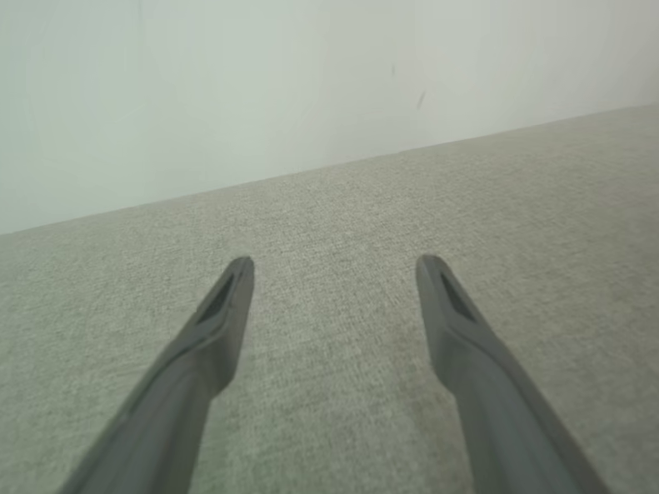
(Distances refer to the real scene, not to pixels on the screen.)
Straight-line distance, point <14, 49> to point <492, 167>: 429 millimetres.
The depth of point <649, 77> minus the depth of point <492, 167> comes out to 308 millimetres.
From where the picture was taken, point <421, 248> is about 169 millimetres away.
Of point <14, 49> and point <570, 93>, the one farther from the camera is point <570, 93>.
